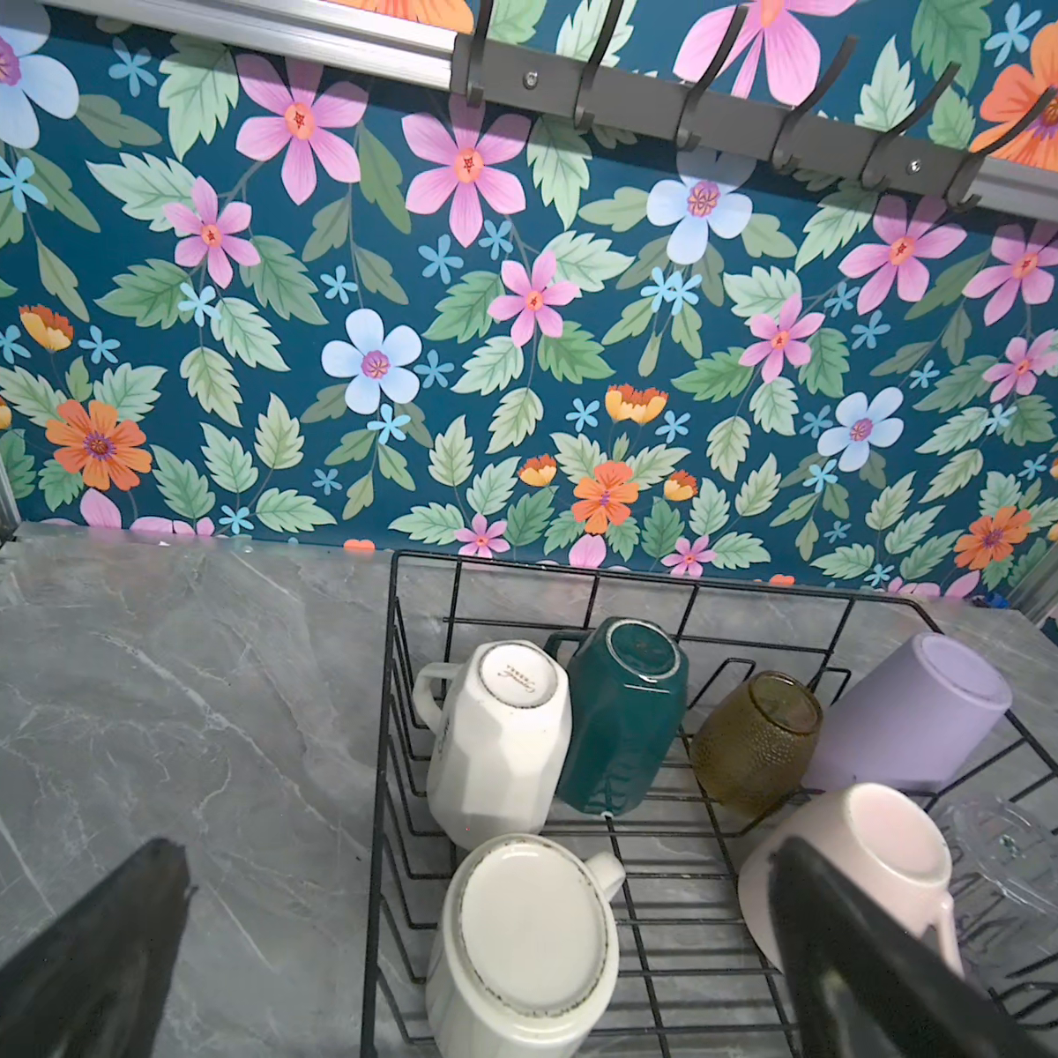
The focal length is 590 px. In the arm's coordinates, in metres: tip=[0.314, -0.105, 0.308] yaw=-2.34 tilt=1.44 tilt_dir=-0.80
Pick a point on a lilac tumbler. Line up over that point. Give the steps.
Lilac tumbler: pixel (911, 721)
Going straight down, the gripper lands: below the image
Gap right in the image ≈ 0.316 m
Gap up in the image ≈ 0.198 m
Image right, in the arm's axes = (cos(yaw), sin(yaw)) = (cos(-2.34), sin(-2.34)) = (-0.696, -0.718)
Image up, in the arm's axes = (-sin(yaw), cos(yaw)) = (0.718, -0.696)
Move = gap right × image right + gap up × image up = 0.316 × (-0.696, -0.718) + 0.198 × (0.718, -0.696) = (-0.078, -0.365) m
Target = tip + move = (0.314, -0.105) + (-0.078, -0.365) = (0.236, -0.470) m
Distance to move = √((-0.078)² + (-0.365)²) = 0.373 m
Lined up already (within 0.02 m)? 0.373 ≥ 0.02, so no
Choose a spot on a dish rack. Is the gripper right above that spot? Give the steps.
Dish rack: pixel (699, 964)
Going straight down, the gripper lands: below the image
Gap right in the image ≈ 0.197 m
Gap up in the image ≈ 0.113 m
Image right, in the arm's axes = (cos(yaw), sin(yaw)) = (cos(-2.34), sin(-2.34)) = (-0.696, -0.718)
Image up, in the arm's axes = (-sin(yaw), cos(yaw)) = (0.718, -0.696)
Move = gap right × image right + gap up × image up = 0.197 × (-0.696, -0.718) + 0.113 × (0.718, -0.696) = (-0.056, -0.220) m
Target = tip + move = (0.314, -0.105) + (-0.056, -0.220) = (0.258, -0.325) m
Distance to move = √((-0.056)² + (-0.220)²) = 0.227 m
Lined up (within 0.02 m)? 0.227 ≥ 0.02, so no
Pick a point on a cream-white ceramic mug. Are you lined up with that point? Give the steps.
Cream-white ceramic mug: pixel (523, 975)
Going straight down, the gripper lands: below the image
Gap right in the image ≈ 0.056 m
Gap up in the image ≈ 0.061 m
Image right, in the arm's axes = (cos(yaw), sin(yaw)) = (cos(-2.34), sin(-2.34)) = (-0.696, -0.718)
Image up, in the arm's axes = (-sin(yaw), cos(yaw)) = (0.718, -0.696)
Move = gap right × image right + gap up × image up = 0.056 × (-0.696, -0.718) + 0.061 × (0.718, -0.696) = (0.005, -0.083) m
Target = tip + move = (0.314, -0.105) + (0.005, -0.083) = (0.319, -0.188) m
Distance to move = √(0.005² + (-0.083)²) = 0.083 m
Lined up (within 0.02 m)? 0.083 ≥ 0.02, so no
